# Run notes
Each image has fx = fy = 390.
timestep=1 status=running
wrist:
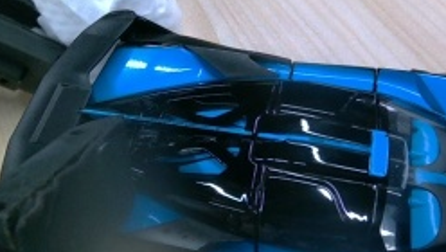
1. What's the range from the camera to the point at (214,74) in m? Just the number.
0.112
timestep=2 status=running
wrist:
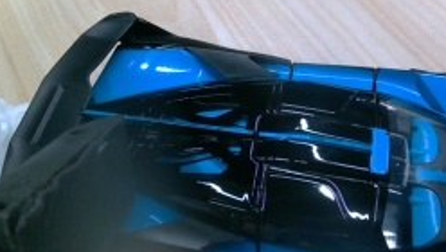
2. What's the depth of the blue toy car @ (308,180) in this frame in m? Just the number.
0.087
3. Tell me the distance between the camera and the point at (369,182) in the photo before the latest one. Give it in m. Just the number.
0.084
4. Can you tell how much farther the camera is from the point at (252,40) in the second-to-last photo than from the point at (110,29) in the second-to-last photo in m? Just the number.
0.033
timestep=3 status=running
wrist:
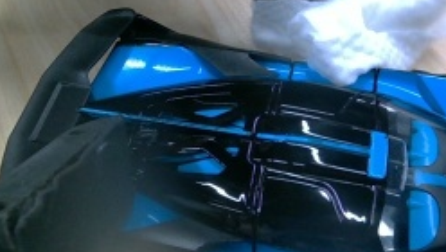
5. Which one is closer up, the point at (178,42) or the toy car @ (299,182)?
toy car @ (299,182)
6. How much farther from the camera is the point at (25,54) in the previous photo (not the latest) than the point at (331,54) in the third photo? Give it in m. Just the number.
0.062
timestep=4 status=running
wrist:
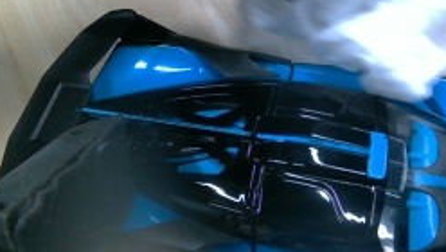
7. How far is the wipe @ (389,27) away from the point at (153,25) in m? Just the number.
0.068
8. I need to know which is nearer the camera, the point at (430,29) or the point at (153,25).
point at (430,29)
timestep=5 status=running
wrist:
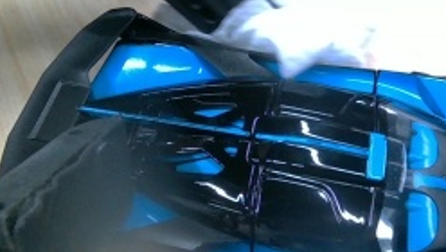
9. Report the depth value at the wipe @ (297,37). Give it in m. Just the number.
0.111
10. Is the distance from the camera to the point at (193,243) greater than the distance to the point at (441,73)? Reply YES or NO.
NO
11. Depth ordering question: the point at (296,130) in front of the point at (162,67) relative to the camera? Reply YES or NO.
YES
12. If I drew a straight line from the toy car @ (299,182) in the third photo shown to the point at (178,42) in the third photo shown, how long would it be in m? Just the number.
0.056
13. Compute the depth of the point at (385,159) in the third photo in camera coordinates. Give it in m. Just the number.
0.085
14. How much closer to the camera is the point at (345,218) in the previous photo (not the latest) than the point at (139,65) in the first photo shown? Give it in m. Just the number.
0.032
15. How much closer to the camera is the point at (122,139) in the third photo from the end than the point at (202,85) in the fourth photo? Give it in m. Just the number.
0.025
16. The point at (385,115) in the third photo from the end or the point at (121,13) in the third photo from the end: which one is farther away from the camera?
point at (121,13) in the third photo from the end
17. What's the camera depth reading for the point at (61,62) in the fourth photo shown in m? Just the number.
0.117
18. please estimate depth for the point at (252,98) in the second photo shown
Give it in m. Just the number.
0.101
